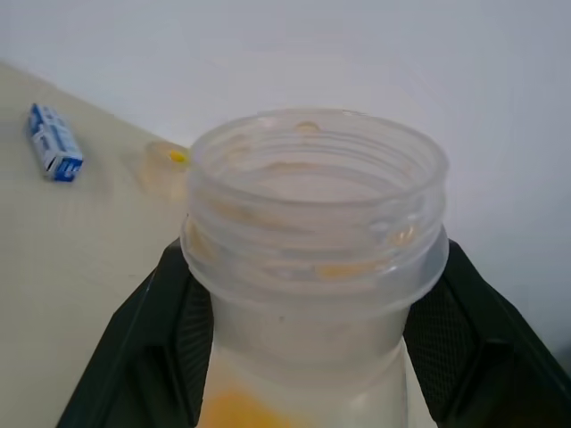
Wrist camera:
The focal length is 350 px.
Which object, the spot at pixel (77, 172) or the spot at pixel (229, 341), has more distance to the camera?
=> The spot at pixel (77, 172).
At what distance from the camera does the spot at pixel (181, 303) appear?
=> 2.5 in.
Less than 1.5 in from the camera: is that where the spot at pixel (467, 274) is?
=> No.
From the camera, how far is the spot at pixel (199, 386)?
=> 2.8 in.
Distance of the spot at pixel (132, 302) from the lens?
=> 2.5 in.
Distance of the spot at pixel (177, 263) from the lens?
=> 2.8 in.
